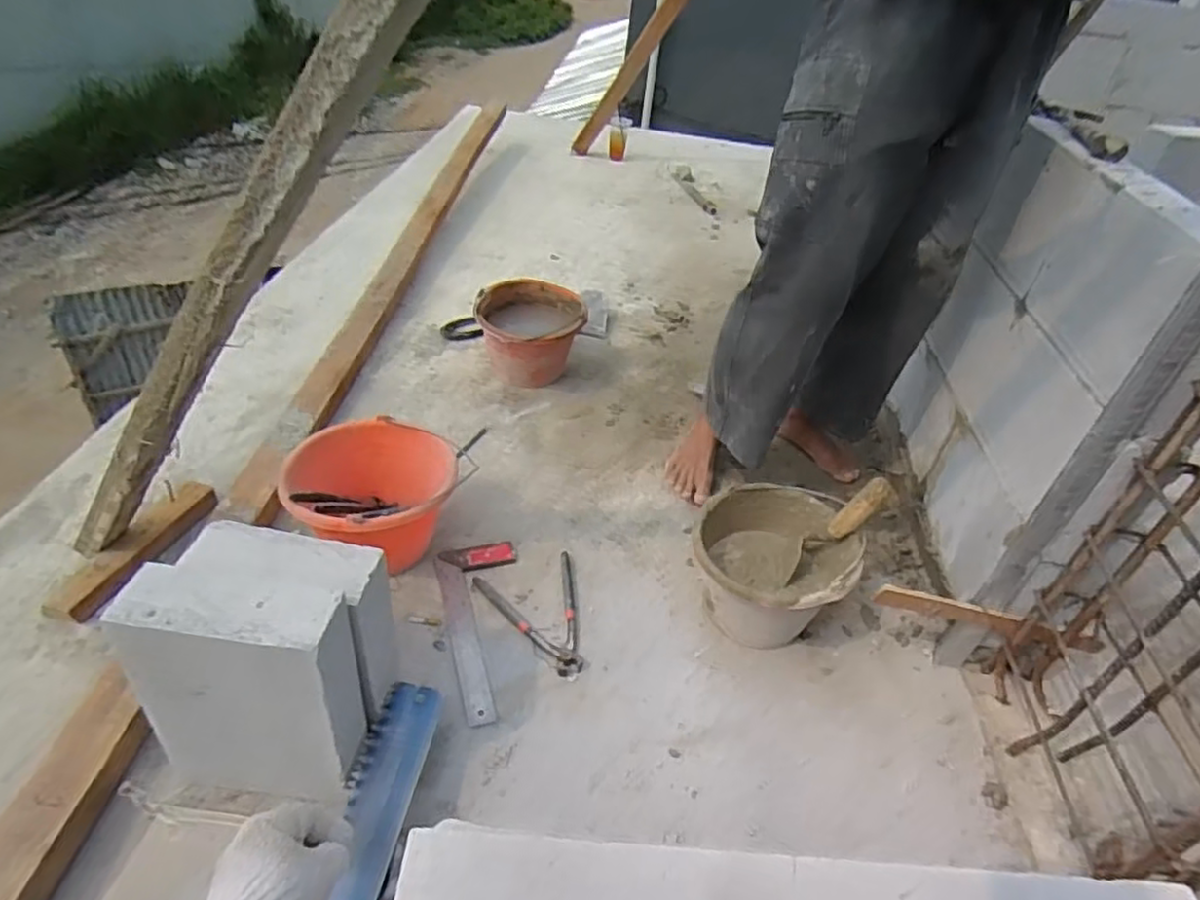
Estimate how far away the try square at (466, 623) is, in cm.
103.4
